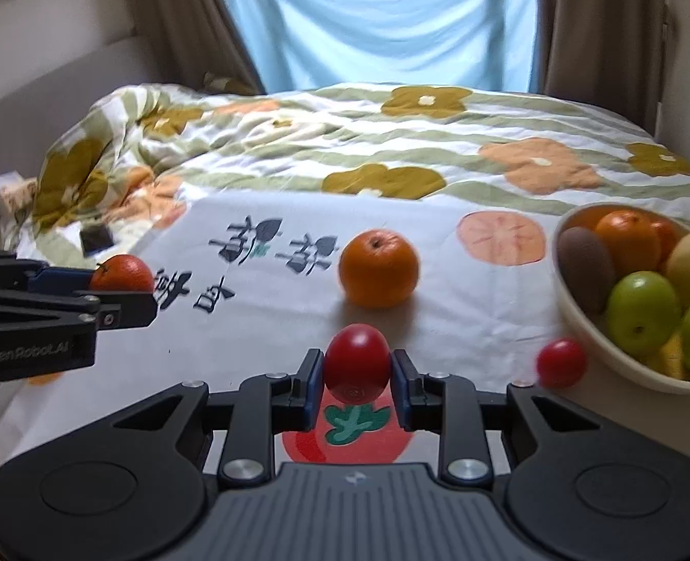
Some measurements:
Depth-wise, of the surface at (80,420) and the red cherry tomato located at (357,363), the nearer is the red cherry tomato located at (357,363).
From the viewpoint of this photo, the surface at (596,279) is 0.219 m away.
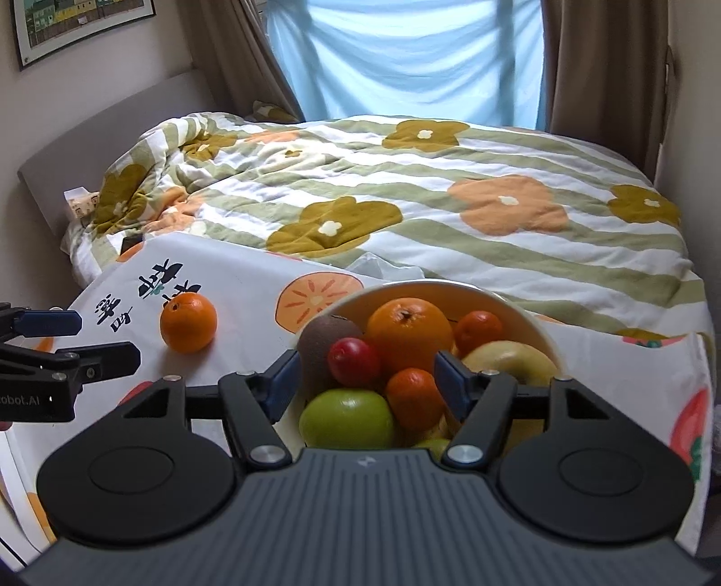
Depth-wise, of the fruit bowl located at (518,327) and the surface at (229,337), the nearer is the fruit bowl located at (518,327).
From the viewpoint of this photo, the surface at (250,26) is 1.241 m away.
